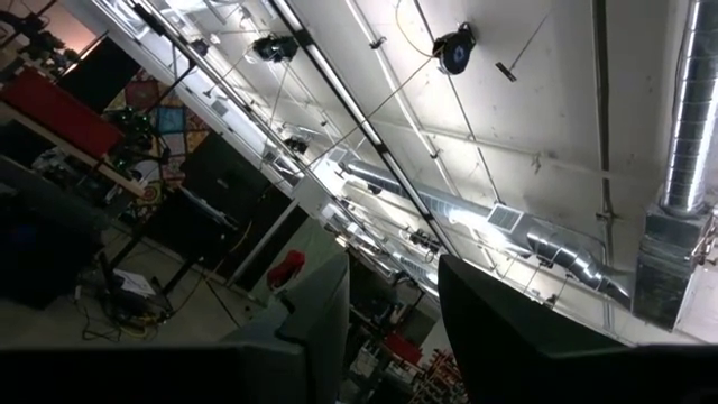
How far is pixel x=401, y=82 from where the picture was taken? Its depth is about 3.045 m.
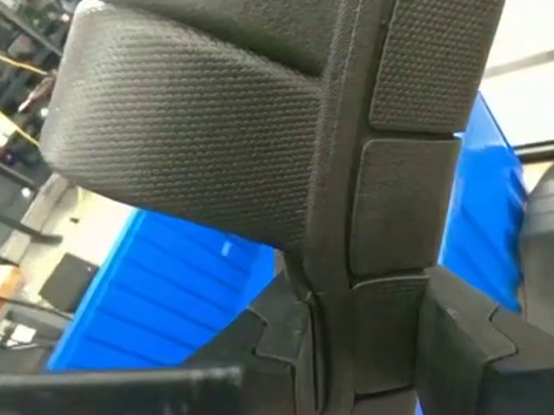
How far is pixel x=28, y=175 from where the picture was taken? Its depth is about 4.489 m.
